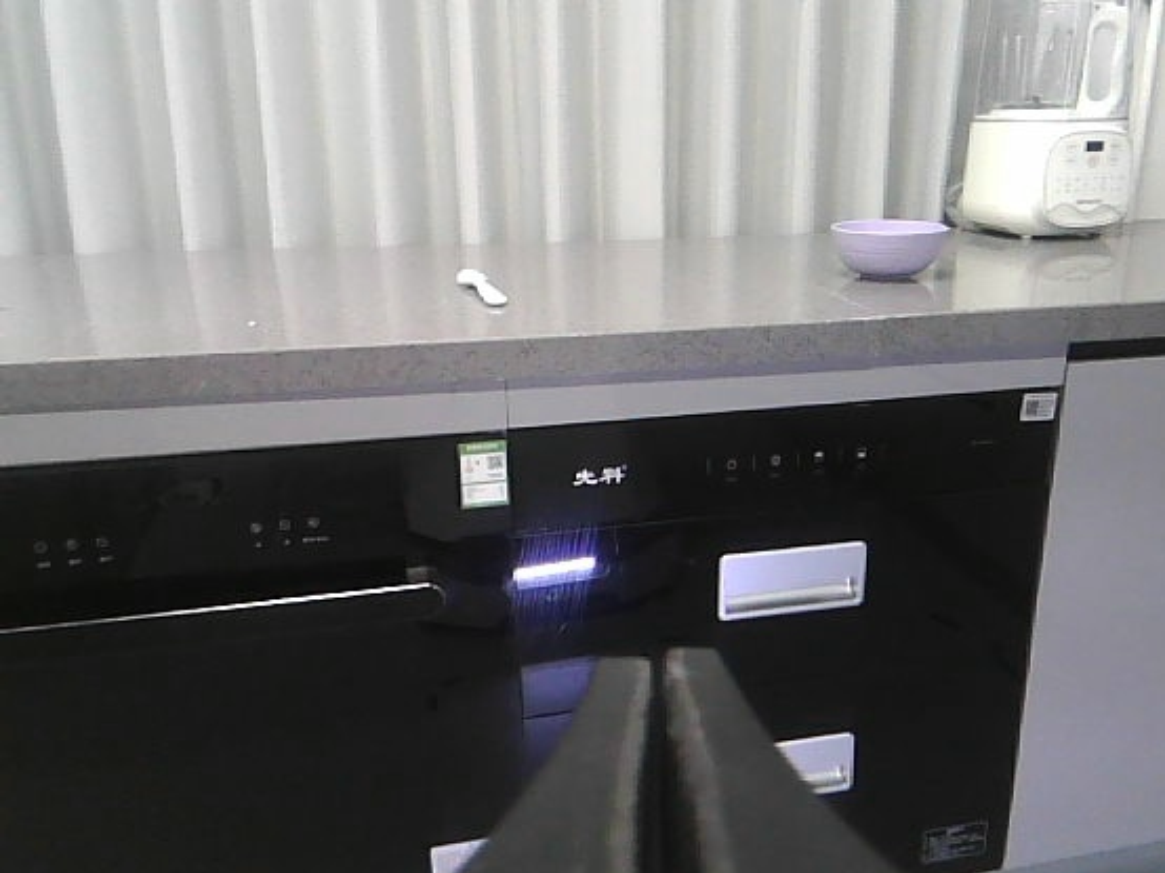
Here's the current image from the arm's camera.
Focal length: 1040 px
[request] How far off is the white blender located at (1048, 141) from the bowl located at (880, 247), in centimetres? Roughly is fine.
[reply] They're about 43 centimetres apart.
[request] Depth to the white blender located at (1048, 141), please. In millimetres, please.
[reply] The white blender located at (1048, 141) sits about 1442 millimetres away.
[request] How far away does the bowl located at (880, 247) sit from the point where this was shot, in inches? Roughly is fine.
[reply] It's about 47 inches away.
